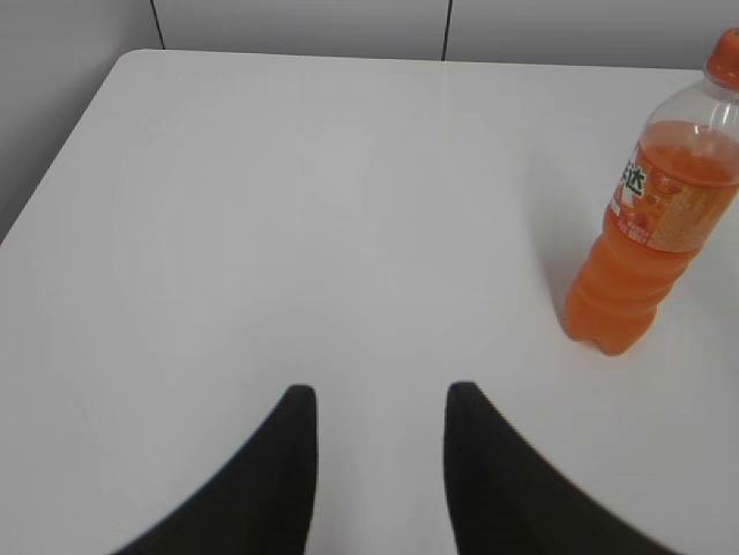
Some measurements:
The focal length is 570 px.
Q1. If someone viewed this photo upside down, would the bottle at pixel [678, 184] look higher than the orange cap at pixel [722, 66] to them?
A) yes
B) no
A1. A)

Q2. If the orange cap at pixel [722, 66] were dragged vertically to the bottom of the photo, would the bottom-right quarter contain it?
A) no
B) yes
A2. B)

Q3. Suppose the picture is rotated 360 degrees. Which side of the gripper would the bottle at pixel [678, 184] then be on, right or left?
A) left
B) right
A3. B)

Q4. A curtain is lowered over the photo from its top edge. Which of the bottle at pixel [678, 184] or the orange cap at pixel [722, 66] gets covered first?
A) the orange cap
B) the bottle
A4. A)

